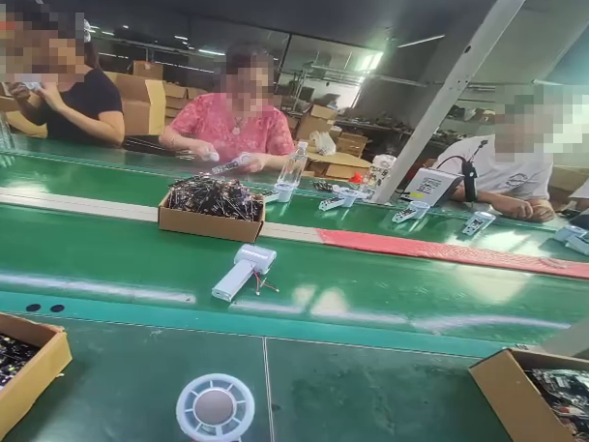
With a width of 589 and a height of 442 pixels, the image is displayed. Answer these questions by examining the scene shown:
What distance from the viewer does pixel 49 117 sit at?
1.23 metres

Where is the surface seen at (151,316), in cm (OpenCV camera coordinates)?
(-18.9, 16.8, 35.8)

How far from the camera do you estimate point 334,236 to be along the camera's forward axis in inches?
29.75

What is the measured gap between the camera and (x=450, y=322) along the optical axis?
0.54 m

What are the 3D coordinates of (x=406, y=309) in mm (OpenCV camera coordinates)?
(183, 201, 541)

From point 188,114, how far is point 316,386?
117.4cm

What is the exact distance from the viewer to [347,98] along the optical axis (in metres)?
8.10

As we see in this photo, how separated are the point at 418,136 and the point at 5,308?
42.69 inches

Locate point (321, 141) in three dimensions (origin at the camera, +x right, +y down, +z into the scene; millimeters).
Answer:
(238, -1088, 3523)

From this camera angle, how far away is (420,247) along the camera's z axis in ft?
2.71

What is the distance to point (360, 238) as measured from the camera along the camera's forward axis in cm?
79.7

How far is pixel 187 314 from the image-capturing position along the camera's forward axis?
1.249ft

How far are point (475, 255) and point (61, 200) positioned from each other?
3.277 ft

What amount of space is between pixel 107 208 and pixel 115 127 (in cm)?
77.6

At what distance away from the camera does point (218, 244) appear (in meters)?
0.61

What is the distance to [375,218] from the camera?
1.29 meters

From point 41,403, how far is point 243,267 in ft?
1.07

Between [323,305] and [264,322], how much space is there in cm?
12.0
